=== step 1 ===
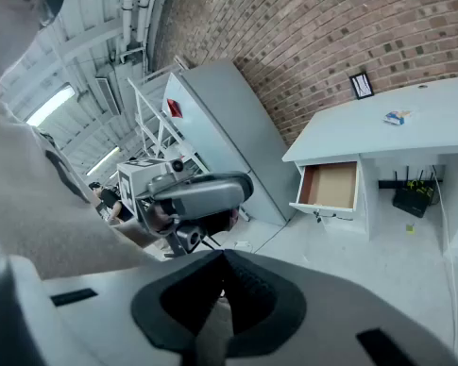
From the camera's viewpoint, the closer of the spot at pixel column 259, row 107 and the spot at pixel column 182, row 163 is the spot at pixel column 182, row 163.
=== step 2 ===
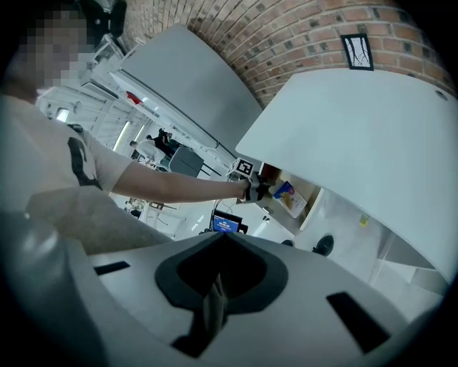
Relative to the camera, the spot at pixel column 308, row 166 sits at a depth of 22 centimeters.
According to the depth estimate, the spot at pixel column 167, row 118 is 77 centimeters from the camera.
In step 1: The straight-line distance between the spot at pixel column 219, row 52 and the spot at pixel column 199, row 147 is 91 centimeters.
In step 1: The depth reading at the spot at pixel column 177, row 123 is 116 centimeters.
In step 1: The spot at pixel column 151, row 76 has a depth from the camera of 116 centimeters.
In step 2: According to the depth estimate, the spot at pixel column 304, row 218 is 40 centimeters from the camera.
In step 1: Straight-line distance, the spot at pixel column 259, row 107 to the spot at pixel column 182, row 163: 113 centimeters.
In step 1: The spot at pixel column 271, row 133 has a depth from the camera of 117 centimeters.
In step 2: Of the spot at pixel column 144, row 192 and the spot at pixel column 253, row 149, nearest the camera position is the spot at pixel column 144, row 192.
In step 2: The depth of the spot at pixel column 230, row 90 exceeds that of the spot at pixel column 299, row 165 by 40 centimeters.
